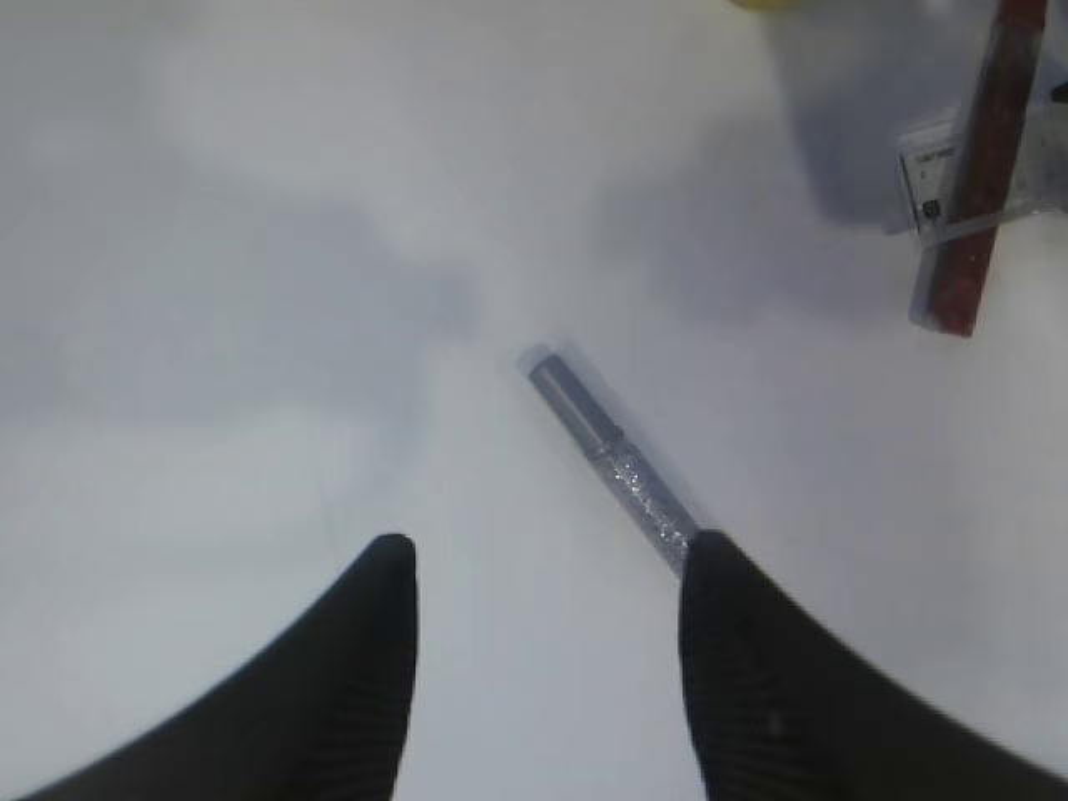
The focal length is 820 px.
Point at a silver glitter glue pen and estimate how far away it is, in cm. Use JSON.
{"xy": [611, 461], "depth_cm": 24.6}
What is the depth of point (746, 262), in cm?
25.8
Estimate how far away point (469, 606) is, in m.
0.255
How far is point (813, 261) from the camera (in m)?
0.260
